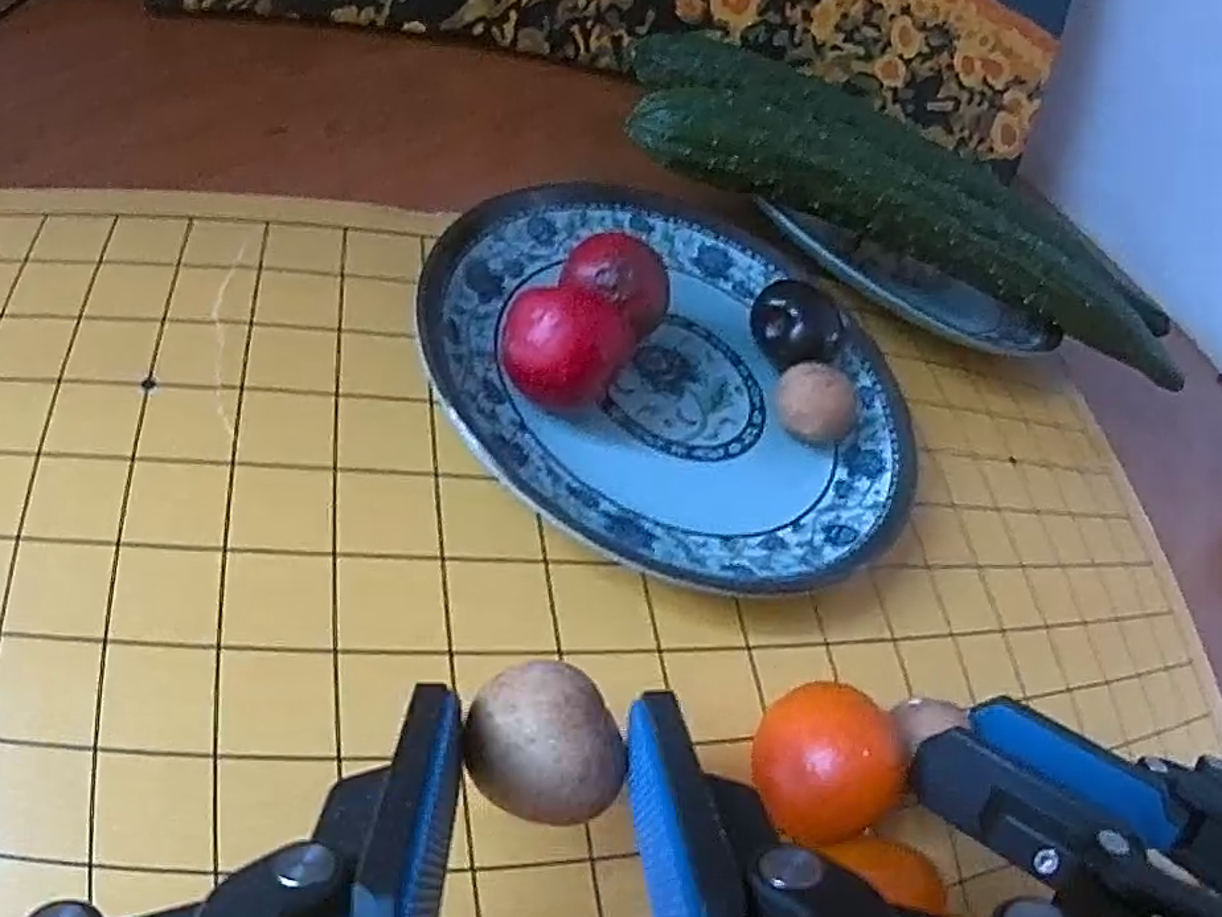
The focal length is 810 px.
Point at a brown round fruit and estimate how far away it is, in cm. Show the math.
Position in the image: (544, 748)
Endpoints: (504, 671), (579, 822)
Apparent size = sqrt((579 - 504)^2 + (822 - 671)^2) = 169 px
Real size ≈ 2.6 cm
Distance from the camera = focal length * real size / apparent size = 810 * 2.6 / 169 = 12.5 cm
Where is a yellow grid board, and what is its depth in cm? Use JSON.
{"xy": [132, 533], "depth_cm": 15.6}
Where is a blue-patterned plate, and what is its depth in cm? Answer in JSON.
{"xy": [684, 474], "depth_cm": 20.4}
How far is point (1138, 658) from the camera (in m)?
0.226
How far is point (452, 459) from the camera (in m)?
0.191
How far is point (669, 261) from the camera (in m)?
0.255
